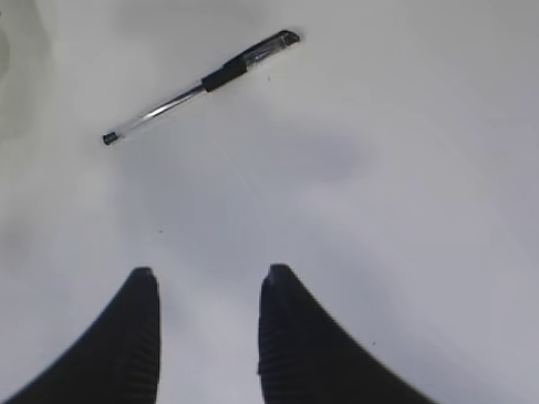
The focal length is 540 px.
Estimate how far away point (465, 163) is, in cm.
30.1
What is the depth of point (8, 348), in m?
0.407
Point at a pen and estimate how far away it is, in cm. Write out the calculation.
Position in the image: (276, 44)
Edge pixels: (105, 144), (294, 33)
Size in the image = sqrt((294 - 105)^2 + (144 - 33)^2) = 219 px
True size ≈ 15.0 cm
Distance = focal length * true size / size in the image = 540 * 15.0 / 219 = 37.0 cm
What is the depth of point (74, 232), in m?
0.391
